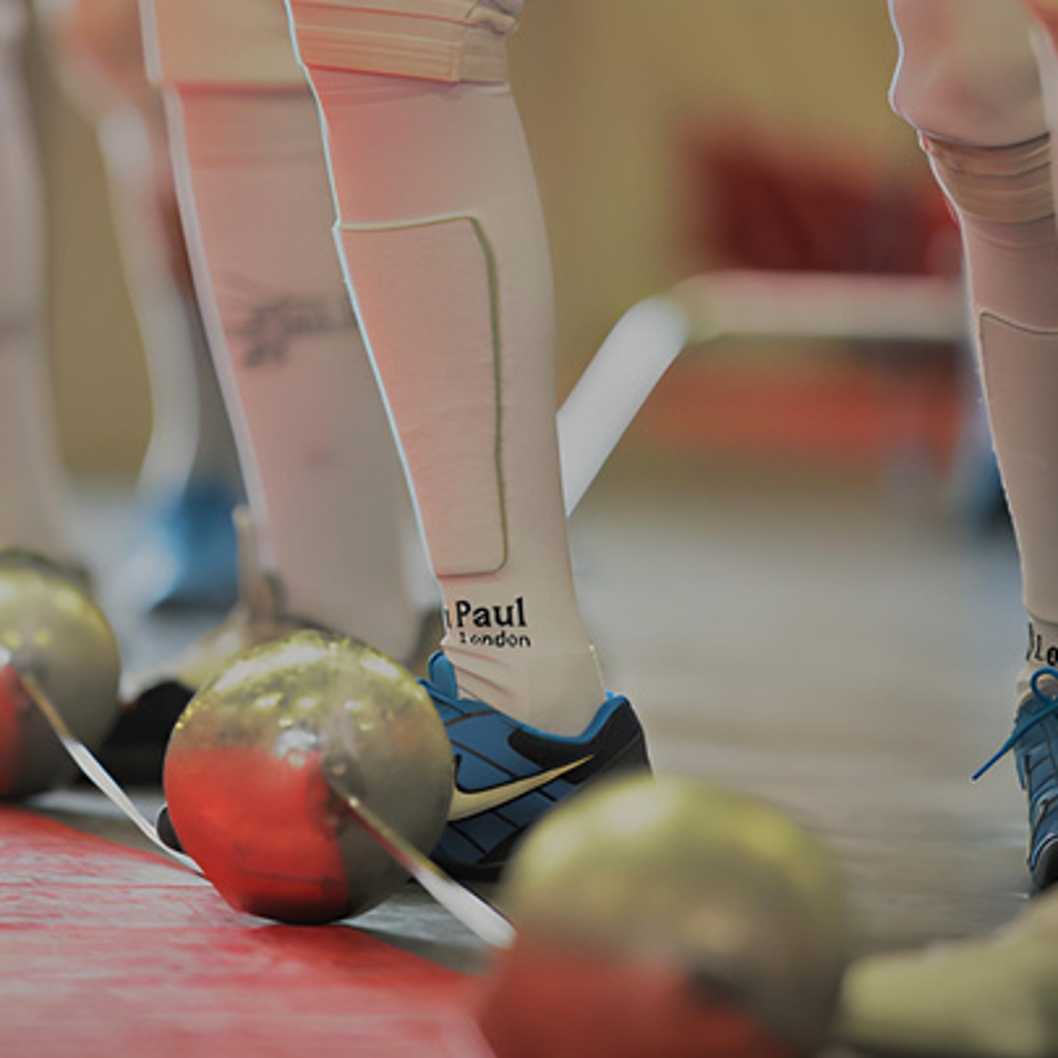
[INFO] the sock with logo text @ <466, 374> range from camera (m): 1.92
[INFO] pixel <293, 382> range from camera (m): 2.17
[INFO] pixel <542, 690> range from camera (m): 1.91
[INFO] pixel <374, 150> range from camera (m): 1.91
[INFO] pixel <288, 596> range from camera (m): 2.17
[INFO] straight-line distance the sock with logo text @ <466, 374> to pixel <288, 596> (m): 0.30
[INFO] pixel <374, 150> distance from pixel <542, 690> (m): 0.31
